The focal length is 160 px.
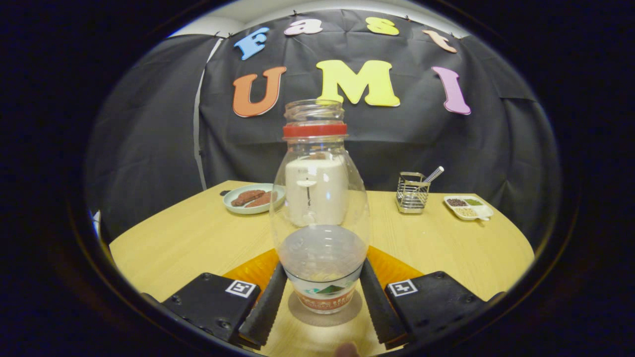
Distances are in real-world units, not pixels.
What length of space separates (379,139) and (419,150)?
17.3 centimetres

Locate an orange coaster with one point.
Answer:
(250,271)

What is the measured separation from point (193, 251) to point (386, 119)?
2.464ft

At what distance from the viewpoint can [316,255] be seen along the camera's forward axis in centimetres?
8.4

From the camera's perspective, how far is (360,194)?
3.58 inches

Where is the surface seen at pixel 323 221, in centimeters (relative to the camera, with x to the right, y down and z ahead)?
(0.0, 2.2, 8.2)

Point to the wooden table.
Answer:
[188,238]

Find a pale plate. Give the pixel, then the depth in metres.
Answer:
[237, 209], 0.386 metres

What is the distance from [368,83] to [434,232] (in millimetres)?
654

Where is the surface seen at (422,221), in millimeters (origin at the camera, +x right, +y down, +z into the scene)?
(242, 102, 330)

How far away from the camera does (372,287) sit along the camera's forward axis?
0.262 ft

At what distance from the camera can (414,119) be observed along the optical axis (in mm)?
513

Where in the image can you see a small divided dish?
(469,207)

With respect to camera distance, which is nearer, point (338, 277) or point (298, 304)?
point (338, 277)

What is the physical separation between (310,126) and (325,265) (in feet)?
0.294

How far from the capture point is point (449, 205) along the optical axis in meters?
0.359

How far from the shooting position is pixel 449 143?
0.502m

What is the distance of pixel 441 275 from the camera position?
2.52 inches

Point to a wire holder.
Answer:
(412,196)

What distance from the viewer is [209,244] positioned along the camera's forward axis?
26.2 centimetres

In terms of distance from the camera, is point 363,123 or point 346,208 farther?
point 363,123

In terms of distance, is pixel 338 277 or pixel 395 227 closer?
pixel 338 277

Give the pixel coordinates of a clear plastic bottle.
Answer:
(319,198)
